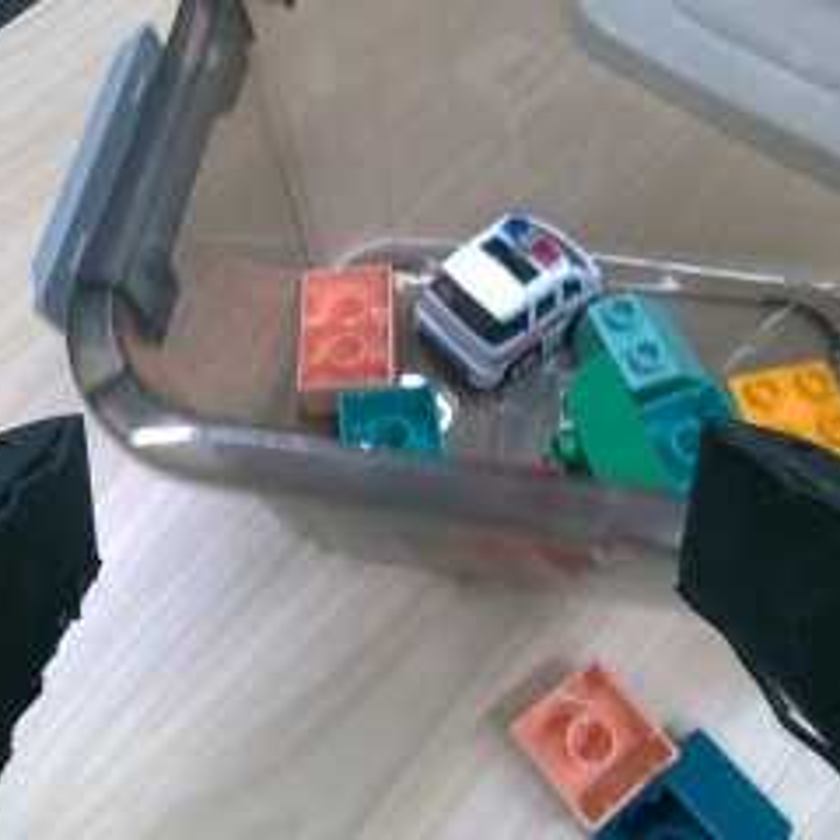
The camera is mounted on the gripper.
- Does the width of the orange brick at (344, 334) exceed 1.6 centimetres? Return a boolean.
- True
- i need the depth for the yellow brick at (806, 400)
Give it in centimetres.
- About 23 centimetres
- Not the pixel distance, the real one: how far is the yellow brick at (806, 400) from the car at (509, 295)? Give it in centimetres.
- About 10 centimetres
